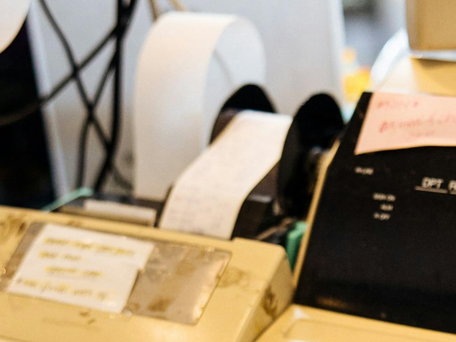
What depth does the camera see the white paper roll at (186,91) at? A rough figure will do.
approx. 1009 mm

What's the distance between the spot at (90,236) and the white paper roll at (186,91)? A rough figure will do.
approx. 96 mm

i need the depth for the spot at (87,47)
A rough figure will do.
approx. 1182 mm

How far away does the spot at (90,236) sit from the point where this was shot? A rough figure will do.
approx. 954 mm

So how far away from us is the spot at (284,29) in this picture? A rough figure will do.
approx. 1157 mm

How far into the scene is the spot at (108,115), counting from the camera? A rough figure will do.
approx. 1181 mm

